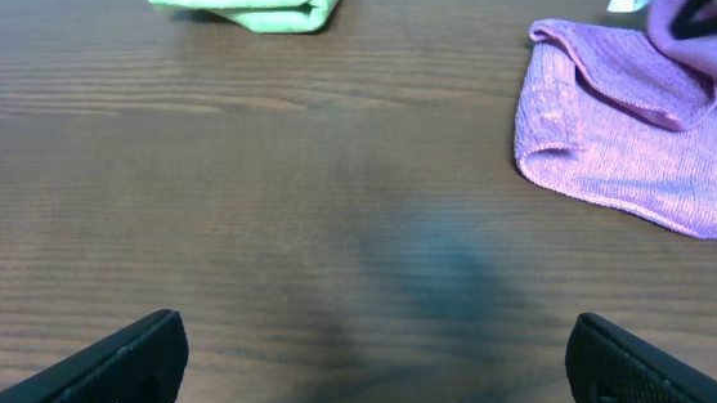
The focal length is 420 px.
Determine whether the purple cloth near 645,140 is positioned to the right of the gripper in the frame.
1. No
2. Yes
2. Yes

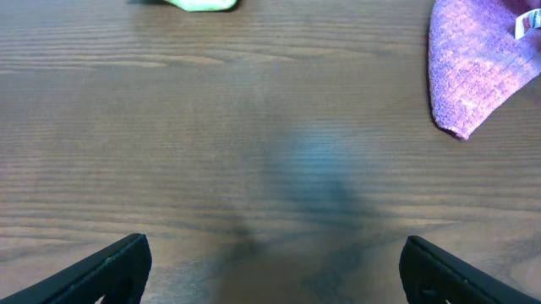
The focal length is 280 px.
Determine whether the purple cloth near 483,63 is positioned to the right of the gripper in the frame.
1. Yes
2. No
1. Yes

